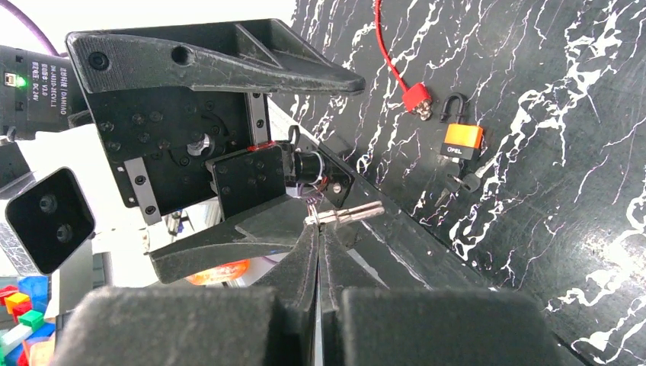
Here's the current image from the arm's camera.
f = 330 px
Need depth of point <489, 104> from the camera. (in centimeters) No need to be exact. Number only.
40

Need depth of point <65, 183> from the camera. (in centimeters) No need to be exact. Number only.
17

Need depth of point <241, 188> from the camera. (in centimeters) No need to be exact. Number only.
22

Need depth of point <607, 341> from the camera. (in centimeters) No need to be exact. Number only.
32

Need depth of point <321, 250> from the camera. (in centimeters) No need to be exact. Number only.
11

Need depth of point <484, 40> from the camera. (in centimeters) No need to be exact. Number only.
41

